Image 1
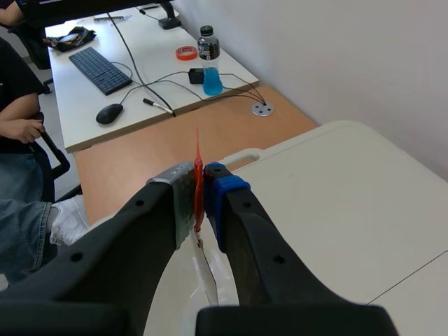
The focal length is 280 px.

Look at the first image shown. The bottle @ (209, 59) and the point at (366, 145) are 607 mm apart.
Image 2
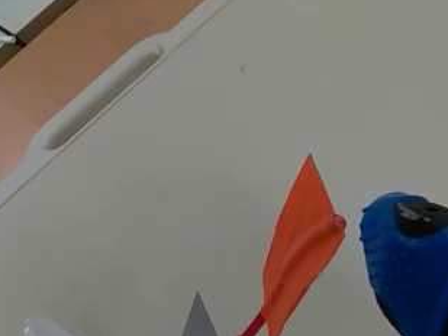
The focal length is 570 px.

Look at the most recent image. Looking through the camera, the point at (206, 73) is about 368 mm away.
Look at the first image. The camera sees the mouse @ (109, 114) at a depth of 915 mm.
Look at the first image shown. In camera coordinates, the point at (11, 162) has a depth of 1033 mm.
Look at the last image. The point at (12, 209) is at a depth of 354 mm.
